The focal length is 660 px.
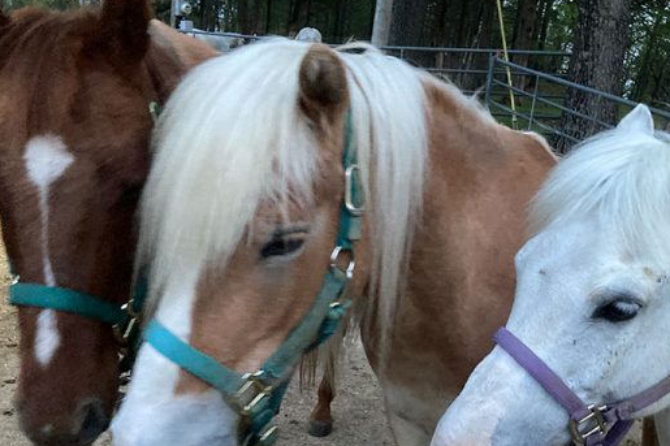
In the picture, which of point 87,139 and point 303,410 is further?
point 303,410

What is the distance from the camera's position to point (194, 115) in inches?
58.8

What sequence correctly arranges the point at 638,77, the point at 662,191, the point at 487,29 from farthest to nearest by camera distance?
the point at 638,77, the point at 487,29, the point at 662,191

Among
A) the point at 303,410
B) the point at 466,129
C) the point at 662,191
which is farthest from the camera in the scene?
the point at 303,410

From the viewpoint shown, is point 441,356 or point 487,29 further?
point 487,29

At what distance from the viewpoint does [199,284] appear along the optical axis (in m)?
1.41

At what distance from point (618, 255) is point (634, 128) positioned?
571mm

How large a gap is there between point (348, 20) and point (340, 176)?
108 ft

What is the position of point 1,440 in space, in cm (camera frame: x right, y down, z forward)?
(-172, 113, 343)

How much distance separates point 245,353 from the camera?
4.72 ft

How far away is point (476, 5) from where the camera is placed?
1049 inches

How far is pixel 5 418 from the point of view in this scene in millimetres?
3614

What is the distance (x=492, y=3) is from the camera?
2090 cm

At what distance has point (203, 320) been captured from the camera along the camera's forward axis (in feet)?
4.60

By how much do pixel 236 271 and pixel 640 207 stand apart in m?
0.89

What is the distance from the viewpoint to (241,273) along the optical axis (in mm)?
1417

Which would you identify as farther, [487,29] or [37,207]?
[487,29]

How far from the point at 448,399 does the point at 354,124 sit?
0.99m

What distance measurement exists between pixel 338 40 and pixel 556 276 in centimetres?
2831

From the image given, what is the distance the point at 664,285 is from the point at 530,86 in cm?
1779

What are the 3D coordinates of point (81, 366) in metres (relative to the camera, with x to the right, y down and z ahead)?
(-0.62, 0.35, 1.62)

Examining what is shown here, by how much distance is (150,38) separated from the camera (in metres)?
1.82

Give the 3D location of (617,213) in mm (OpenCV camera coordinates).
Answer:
(624, -20, 1442)
